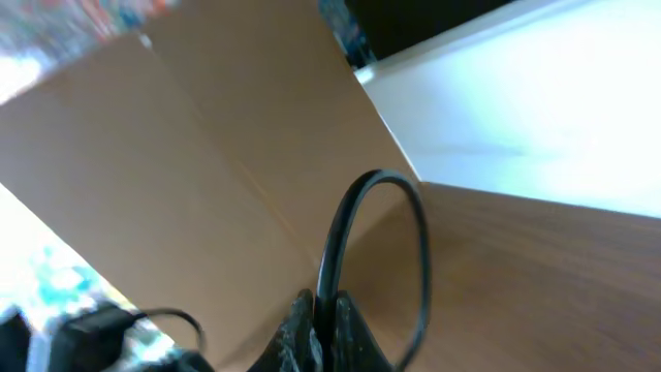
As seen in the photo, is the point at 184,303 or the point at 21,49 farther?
the point at 21,49

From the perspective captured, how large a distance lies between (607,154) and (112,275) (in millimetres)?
1002

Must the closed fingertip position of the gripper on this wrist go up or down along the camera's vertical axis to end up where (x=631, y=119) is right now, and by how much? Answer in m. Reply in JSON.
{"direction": "up", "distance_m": 0.127}

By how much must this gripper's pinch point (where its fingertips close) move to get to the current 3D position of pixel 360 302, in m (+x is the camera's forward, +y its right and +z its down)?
(0.668, 0.076, 0.232)

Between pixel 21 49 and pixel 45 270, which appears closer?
pixel 21 49

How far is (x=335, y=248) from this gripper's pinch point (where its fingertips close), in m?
0.017

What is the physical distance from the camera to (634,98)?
0.444 m

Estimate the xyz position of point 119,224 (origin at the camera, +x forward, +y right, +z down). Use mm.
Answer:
(762, -476, 91)

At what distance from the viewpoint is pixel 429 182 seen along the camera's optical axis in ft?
3.367

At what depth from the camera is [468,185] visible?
878 millimetres

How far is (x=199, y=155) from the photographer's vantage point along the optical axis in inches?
31.80

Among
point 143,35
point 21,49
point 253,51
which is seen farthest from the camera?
point 21,49

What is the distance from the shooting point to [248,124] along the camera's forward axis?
2.760 ft

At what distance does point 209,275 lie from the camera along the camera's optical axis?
33.39 inches

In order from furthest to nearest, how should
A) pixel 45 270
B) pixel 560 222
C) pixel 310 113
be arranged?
1. pixel 45 270
2. pixel 310 113
3. pixel 560 222

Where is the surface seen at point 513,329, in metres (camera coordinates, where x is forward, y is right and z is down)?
(0.512, 0.287, 0.222)

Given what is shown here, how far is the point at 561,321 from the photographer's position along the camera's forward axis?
1.581 feet

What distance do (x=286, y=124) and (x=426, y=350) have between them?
60.4cm

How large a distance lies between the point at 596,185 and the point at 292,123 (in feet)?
2.157

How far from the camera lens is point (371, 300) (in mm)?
746

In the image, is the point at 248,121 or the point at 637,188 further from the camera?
the point at 248,121

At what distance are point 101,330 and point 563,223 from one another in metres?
0.712

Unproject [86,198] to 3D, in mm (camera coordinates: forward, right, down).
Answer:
(732, -532, 31)

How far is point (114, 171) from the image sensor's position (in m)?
0.745

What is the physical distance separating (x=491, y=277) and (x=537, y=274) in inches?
3.01

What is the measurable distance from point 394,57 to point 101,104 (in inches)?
26.44

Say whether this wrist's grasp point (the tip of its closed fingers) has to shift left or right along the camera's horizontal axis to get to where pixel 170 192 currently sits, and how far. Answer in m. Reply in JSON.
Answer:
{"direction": "left", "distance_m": 0.372}
